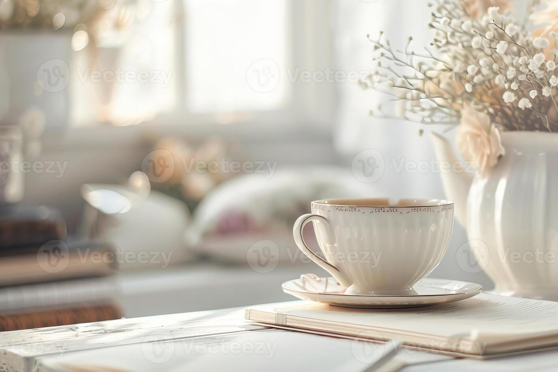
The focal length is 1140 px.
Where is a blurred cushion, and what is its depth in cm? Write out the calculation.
Position in the image: (265, 211)
Endpoints: (188, 241), (353, 177)
Size in the image = √((353 − 188)² + (241 − 177)²) = 177 px
Real size ≈ 32.7 cm
Distance = focal length × real size / size in the image = 1140 × 32.7 / 177 = 210.6 cm
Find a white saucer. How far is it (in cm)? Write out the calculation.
Position in the image: (380, 301)
Endpoints: (283, 290), (478, 293)
Size in the image = √((478 − 283)² + (293 − 290)²) = 195 px
Real size ≈ 14.5 cm
Distance = focal length × real size / size in the image = 1140 × 14.5 / 195 = 84.8 cm
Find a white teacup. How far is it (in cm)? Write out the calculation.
Position in the image: (378, 241)
Endpoints: (295, 241), (450, 239)
Size in the image = √((450 − 295)² + (241 − 239)²) = 155 px
Real size ≈ 11.3 cm
Distance = focal length × real size / size in the image = 1140 × 11.3 / 155 = 83.1 cm
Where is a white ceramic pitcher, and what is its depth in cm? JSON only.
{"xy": [546, 212], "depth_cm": 92.1}
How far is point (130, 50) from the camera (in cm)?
238.3
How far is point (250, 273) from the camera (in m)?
2.068
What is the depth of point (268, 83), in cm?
263.5
